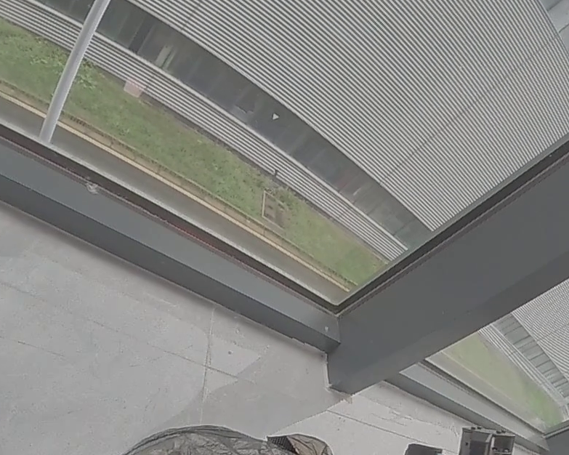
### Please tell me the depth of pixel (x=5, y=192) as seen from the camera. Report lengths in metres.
~0.459 m

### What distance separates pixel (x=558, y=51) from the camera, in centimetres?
~45.6 cm

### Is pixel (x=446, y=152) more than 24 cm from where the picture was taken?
Yes

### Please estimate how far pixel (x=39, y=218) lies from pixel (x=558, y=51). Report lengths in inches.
~30.0 in

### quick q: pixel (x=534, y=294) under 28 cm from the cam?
No

